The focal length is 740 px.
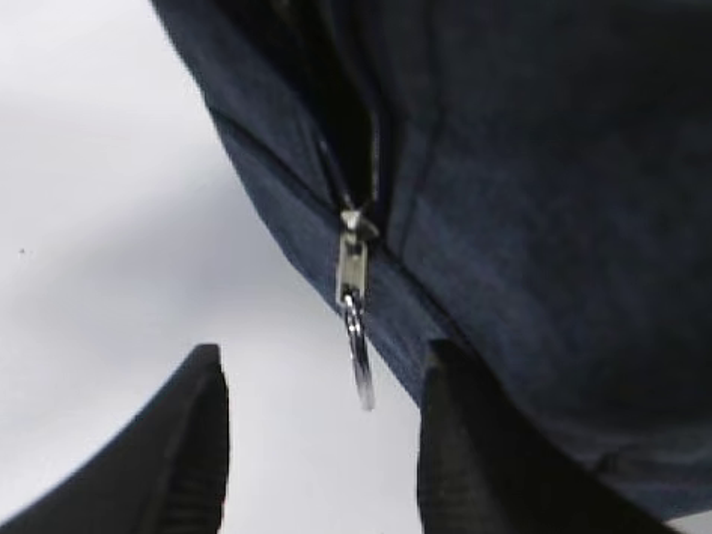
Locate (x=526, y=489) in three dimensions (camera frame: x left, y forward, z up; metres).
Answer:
(-0.018, 0.079, -0.023)

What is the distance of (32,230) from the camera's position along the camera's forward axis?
0.274 m

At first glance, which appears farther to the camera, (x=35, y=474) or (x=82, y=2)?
(x=82, y=2)

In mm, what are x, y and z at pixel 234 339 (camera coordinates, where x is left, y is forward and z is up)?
(40, 243, -24)

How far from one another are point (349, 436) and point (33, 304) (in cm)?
12.4

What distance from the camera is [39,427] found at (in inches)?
9.45

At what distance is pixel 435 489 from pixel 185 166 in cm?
19.7

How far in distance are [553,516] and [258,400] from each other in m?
0.168

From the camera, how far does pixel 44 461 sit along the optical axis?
0.771 feet

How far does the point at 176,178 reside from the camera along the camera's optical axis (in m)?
0.275

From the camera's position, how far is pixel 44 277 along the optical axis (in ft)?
0.868

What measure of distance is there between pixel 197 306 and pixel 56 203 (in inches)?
3.01

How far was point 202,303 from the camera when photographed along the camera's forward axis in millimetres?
251

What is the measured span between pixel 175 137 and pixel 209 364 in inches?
7.65

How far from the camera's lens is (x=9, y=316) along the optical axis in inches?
10.24

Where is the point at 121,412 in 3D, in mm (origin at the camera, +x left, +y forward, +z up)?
(76, 238, -47)

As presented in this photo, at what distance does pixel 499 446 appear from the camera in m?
0.088

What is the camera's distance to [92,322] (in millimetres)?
254

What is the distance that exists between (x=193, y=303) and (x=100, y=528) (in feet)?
0.604

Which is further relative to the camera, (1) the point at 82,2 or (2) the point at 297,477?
(1) the point at 82,2
